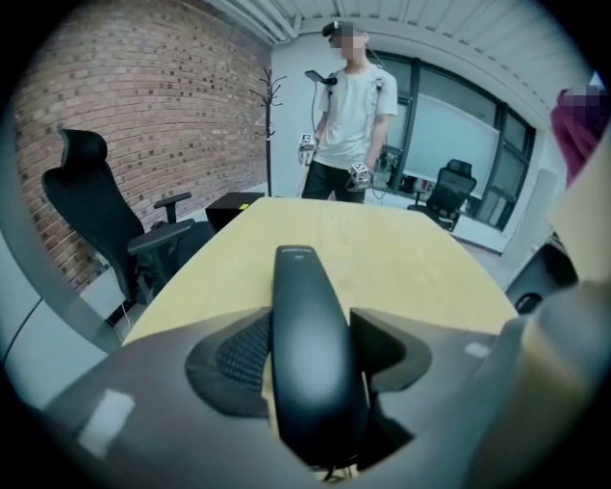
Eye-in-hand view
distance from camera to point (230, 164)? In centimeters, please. 141.7
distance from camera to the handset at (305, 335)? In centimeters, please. 8.0
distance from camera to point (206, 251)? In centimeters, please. 21.5
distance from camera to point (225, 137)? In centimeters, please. 121.0
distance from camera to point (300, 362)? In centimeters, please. 6.5
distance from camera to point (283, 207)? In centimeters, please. 39.4
